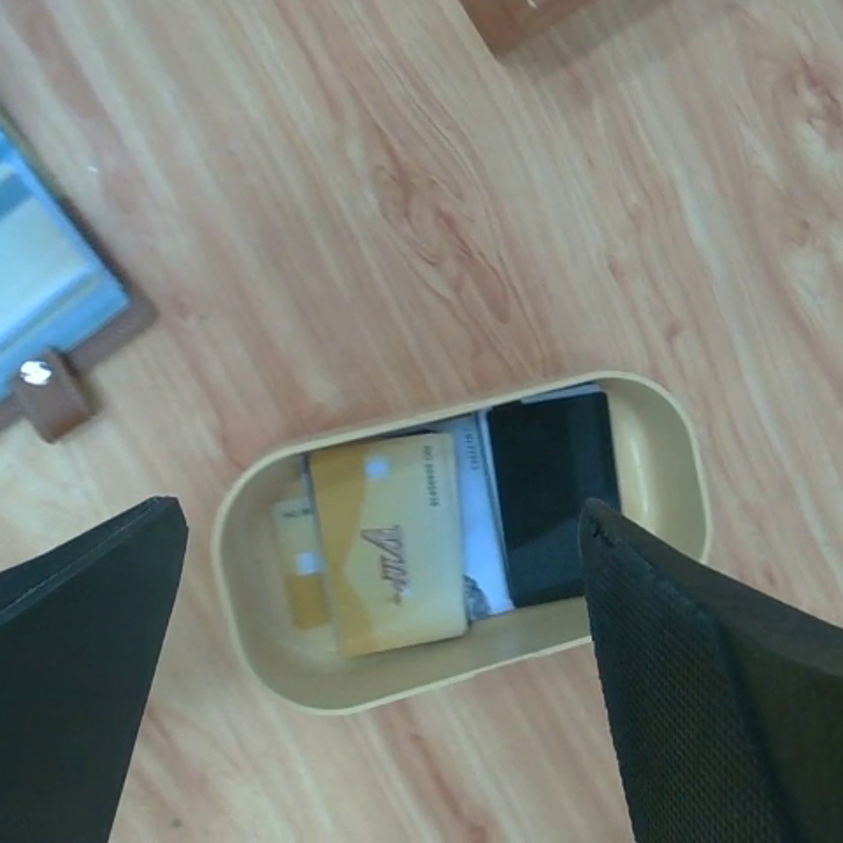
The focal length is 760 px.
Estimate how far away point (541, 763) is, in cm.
33.9
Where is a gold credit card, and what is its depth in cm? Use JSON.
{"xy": [385, 478], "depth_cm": 30.5}
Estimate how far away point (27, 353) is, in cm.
28.1
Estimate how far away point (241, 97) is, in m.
0.302
